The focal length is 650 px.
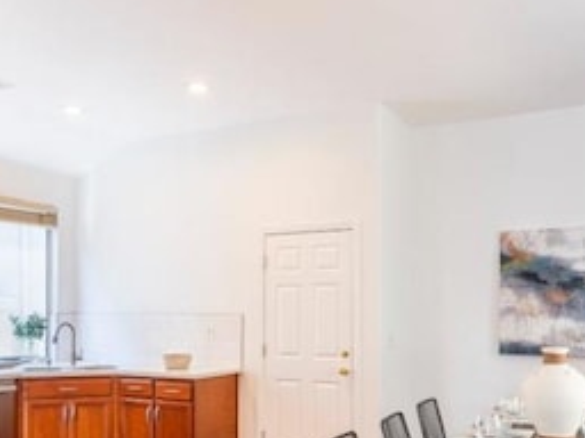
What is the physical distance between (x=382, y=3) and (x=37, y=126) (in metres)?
3.24

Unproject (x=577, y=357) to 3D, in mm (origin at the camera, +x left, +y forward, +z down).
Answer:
(-2202, 4790, 1075)

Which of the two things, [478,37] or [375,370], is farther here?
[375,370]

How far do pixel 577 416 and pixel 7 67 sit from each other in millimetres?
3901

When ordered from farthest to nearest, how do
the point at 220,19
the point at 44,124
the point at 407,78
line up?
the point at 44,124 > the point at 407,78 > the point at 220,19

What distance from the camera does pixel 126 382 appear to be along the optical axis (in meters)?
5.13

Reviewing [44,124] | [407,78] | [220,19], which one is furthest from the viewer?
[44,124]

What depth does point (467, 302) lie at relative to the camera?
5.28 meters

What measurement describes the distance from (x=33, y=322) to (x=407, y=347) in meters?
3.43

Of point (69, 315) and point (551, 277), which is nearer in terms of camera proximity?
point (551, 277)

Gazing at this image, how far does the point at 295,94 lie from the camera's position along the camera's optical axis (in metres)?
4.84

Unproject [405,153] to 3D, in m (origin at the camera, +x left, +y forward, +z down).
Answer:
(-0.95, 5.46, -0.51)

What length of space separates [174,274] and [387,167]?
2124 mm

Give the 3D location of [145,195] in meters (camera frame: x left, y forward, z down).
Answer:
(1.33, 6.08, -0.18)

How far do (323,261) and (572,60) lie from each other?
2196 millimetres

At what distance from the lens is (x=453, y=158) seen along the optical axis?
5519 mm

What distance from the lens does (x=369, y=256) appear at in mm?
4871

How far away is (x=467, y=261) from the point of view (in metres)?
5.34

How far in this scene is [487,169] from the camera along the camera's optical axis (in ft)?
17.6

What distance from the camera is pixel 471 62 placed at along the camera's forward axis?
4.24 meters

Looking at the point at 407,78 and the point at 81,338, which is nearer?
the point at 407,78

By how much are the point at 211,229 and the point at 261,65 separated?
5.84 feet

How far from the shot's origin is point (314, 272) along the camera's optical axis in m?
5.09
